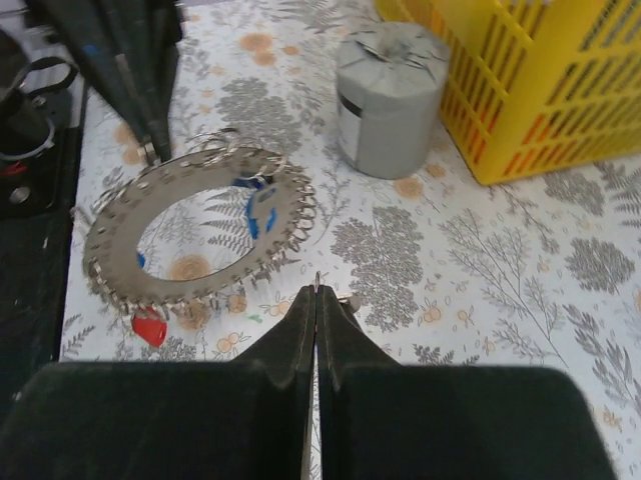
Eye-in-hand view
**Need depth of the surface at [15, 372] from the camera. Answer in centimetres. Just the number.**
32.7

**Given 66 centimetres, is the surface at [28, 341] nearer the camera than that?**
Yes.

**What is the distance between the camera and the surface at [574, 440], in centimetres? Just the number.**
3.0

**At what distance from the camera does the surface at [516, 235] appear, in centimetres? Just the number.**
38.5

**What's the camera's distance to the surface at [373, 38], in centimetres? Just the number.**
35.1

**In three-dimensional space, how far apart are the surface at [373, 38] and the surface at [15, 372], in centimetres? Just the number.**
42.3

